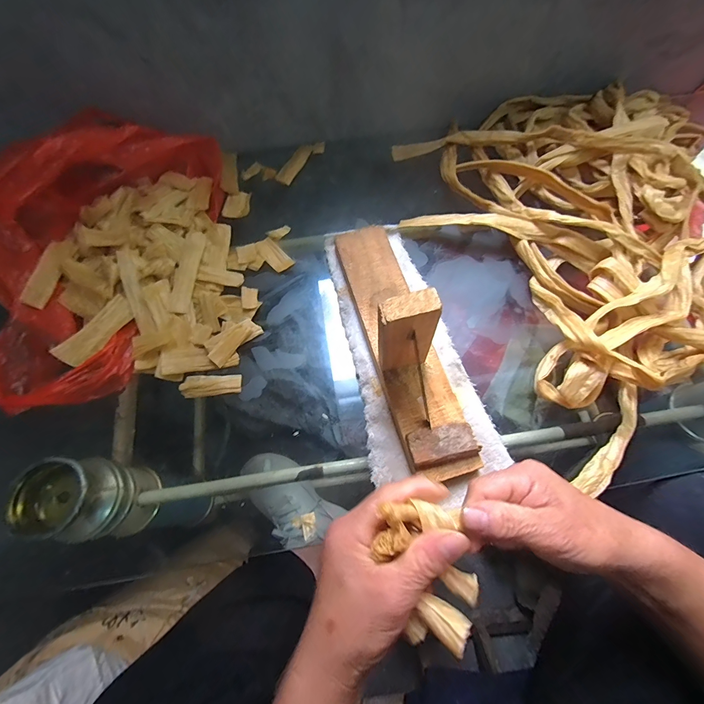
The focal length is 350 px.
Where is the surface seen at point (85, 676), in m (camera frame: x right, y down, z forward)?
(-0.227, 0.276, 0.295)

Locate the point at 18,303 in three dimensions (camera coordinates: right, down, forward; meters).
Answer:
(-0.353, -0.051, 0.366)

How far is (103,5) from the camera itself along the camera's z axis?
1.112ft

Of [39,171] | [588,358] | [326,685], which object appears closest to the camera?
[326,685]

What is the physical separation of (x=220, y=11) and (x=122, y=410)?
458 mm

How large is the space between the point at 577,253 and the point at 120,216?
1.733ft

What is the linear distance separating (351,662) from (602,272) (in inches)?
15.70

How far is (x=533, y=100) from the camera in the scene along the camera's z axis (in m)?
0.48

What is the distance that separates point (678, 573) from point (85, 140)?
0.63m

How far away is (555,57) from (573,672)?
692 millimetres

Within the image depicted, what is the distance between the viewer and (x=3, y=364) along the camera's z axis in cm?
34.7

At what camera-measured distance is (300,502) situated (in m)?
0.55

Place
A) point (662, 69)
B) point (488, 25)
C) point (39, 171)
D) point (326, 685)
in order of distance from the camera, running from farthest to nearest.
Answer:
point (662, 69) > point (488, 25) > point (39, 171) > point (326, 685)

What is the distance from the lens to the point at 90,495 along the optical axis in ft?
1.14

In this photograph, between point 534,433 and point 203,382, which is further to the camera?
point 534,433

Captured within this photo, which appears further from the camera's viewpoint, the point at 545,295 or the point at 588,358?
the point at 545,295

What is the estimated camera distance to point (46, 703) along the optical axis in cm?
26.2

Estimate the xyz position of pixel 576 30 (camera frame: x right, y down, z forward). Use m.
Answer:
(0.277, -0.397, 0.428)

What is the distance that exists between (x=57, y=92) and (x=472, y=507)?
612 millimetres

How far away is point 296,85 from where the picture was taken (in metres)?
0.43

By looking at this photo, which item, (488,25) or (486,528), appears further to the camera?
(488,25)

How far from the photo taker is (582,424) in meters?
0.43

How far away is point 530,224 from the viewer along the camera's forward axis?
38.6 cm
